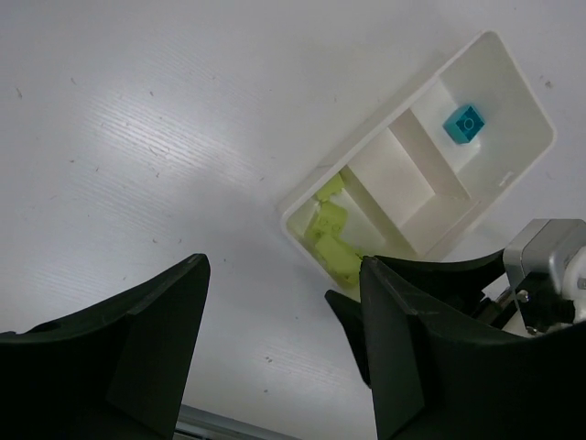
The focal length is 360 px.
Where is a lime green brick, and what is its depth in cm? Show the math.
Location: (328, 220)
Edges: (320, 237), (336, 205)
Span in pixels = sqrt((336 - 320)^2 + (237 - 205)^2) = 36 px
Physical span: about 3.9 cm
Distance from the camera = focal length * physical span / span in pixels = 360 * 3.9 / 36 = 39.0 cm
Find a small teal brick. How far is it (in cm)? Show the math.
Location: (462, 126)
Edges: (451, 137), (477, 111)
Span in pixels = sqrt((477 - 451)^2 + (137 - 111)^2) = 37 px
Physical span: about 4.1 cm
Distance from the camera = focal length * physical span / span in pixels = 360 * 4.1 / 37 = 39.9 cm
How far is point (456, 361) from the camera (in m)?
0.054
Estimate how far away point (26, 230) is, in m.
0.346
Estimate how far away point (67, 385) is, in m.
0.062
